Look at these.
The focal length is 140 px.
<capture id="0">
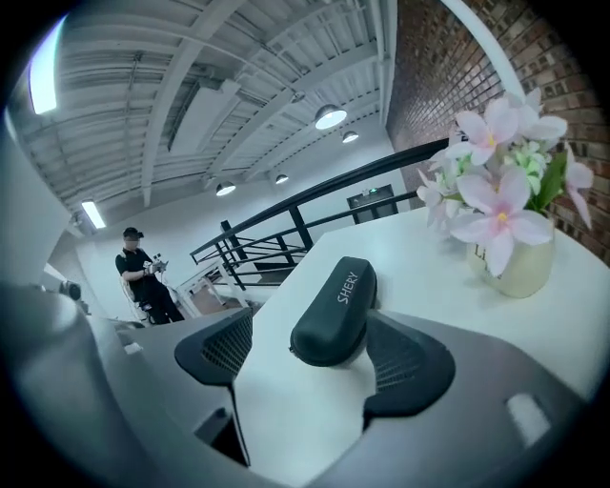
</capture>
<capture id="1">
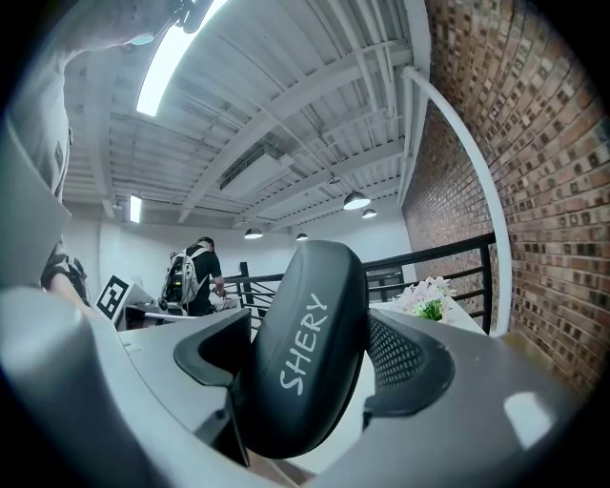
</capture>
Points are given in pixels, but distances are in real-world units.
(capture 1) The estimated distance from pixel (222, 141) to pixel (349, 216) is 5.3 m.
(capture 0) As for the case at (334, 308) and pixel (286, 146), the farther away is pixel (286, 146).
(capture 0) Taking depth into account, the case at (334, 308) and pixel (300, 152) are 6.5 m apart.
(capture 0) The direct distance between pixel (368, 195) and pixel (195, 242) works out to 6.2 m.
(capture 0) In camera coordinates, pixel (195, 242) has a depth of 3.7 m.
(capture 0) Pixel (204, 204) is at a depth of 4.0 m.
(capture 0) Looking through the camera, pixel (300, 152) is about 5.4 m away.
